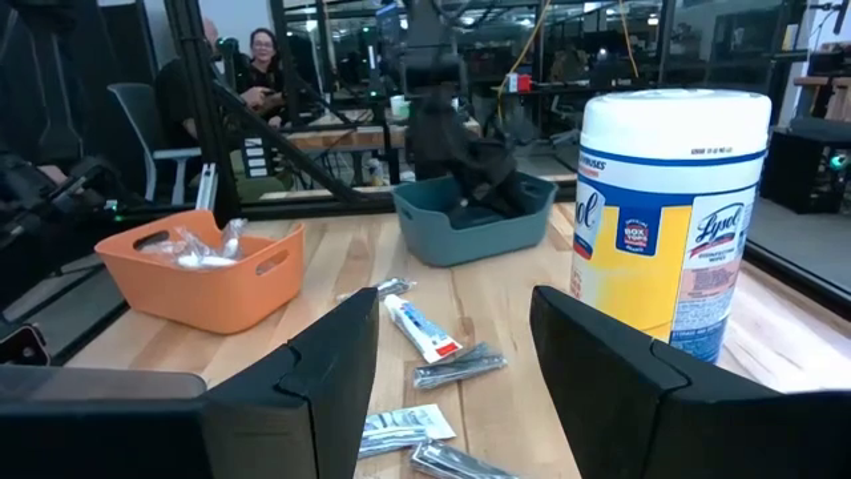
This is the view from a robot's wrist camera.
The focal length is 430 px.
### With the camera as the reference point, is the white-lidded Lysol tub at (672,155) farther or closer than the orange tray at (220,300)?
closer

### Can you tell me whether the small white tube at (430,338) is within 10 centimetres of the gripper's fingertips in a straight line?
no

### Does the straight-line distance between the gripper's fingertips and the teal tray at (444,246) exceed 20 centimetres?
yes

### In the picture, would the white-lidded Lysol tub at (672,155) be moved right or left to get to the teal tray at (444,246)?
left

### Is the orange tray at (220,300) sitting left or right of the white-lidded Lysol tub at (672,155) in the photo?
left

